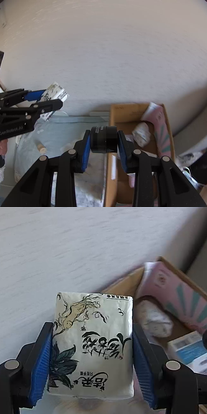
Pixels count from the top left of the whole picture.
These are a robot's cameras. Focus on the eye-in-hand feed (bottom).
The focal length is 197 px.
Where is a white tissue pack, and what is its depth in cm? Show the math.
Position in the image: (93, 344)
Edge pixels: (52, 342), (132, 348)
Size in the image = sqrt((132 - 52)^2 + (348 - 342)^2) = 80 px
True size: about 4.4 cm
Depth = focal length * true size / size in the image = 197 * 4.4 / 80 = 10.8 cm
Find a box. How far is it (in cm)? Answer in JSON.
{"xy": [184, 287], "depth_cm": 32.4}
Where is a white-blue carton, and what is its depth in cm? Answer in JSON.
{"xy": [192, 351], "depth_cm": 27.1}
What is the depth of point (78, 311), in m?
0.109
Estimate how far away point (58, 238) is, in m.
0.168
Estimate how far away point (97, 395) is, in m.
0.095
